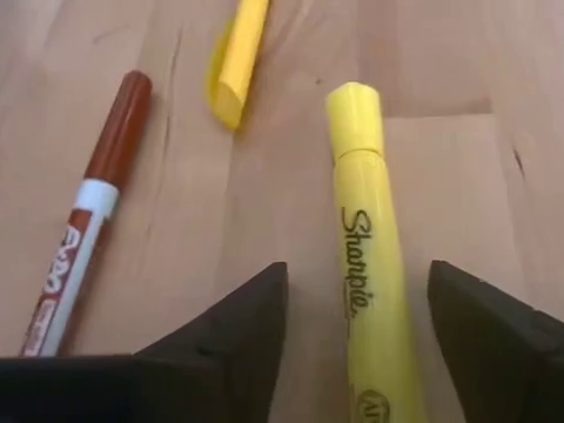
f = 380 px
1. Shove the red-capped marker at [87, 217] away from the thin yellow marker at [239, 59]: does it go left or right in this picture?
left
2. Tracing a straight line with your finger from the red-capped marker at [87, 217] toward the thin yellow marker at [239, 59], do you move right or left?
right
